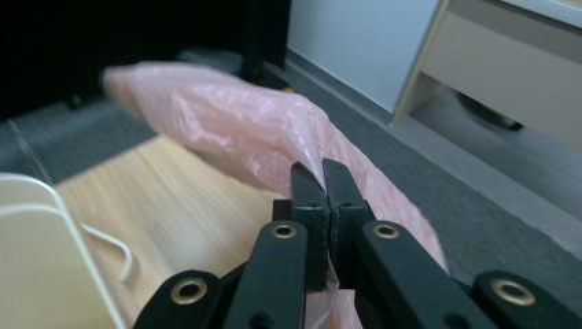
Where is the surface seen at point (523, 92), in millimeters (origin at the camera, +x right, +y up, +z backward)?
(846, 261, -1071)

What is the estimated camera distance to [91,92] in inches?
57.08

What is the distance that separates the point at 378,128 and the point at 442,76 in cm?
38.1

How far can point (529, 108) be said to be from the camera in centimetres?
108.6

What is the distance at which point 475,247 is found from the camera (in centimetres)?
112.4

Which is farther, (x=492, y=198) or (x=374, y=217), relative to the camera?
(x=492, y=198)

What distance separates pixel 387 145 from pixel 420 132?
0.227m

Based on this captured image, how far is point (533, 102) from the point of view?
3.492 ft

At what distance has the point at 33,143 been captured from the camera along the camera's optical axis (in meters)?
1.309

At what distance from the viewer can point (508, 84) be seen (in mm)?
1096

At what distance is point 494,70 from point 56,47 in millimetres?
1728

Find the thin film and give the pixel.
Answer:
(227, 117)

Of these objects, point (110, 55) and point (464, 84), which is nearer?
point (464, 84)

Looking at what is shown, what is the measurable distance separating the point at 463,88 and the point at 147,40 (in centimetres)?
148.2

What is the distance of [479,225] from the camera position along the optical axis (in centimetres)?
118.8

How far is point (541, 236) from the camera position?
1.178 meters

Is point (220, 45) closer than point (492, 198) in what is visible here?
No

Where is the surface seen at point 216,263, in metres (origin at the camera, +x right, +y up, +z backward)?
(-0.104, -0.140, -0.419)
